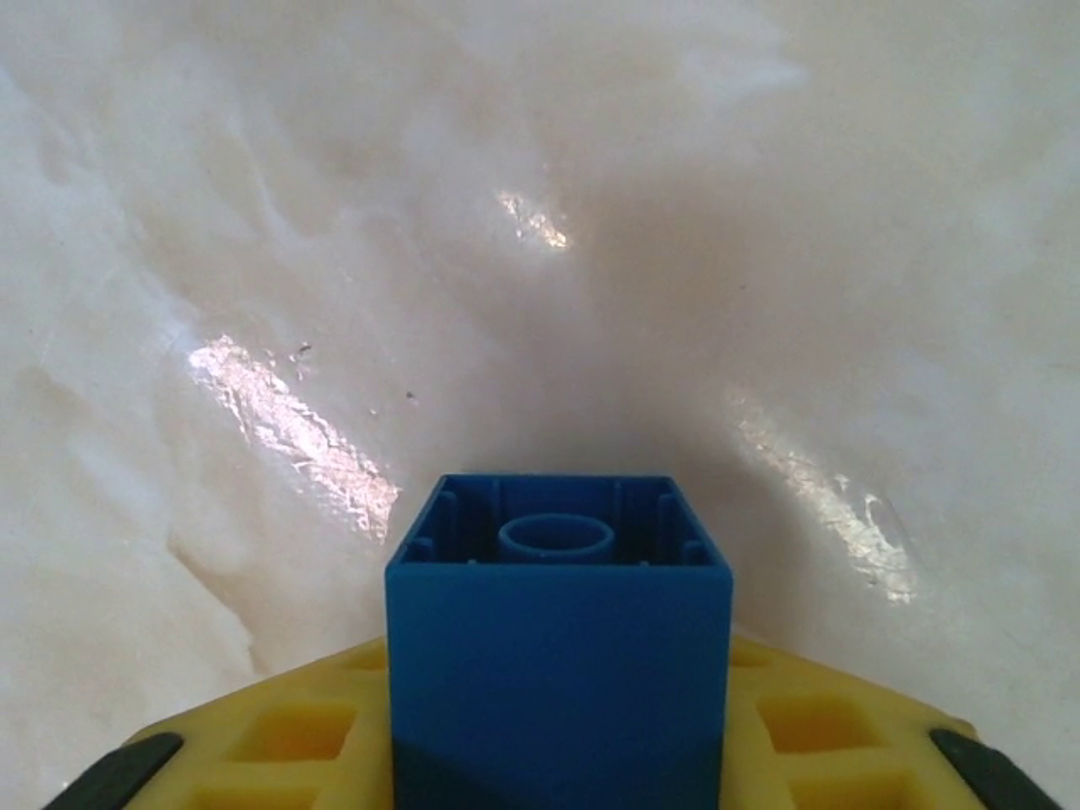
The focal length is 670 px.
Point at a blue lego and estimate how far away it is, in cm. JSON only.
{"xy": [561, 603], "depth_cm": 5.8}
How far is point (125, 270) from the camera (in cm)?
9.4
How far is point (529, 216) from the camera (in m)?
0.087
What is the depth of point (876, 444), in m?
0.087
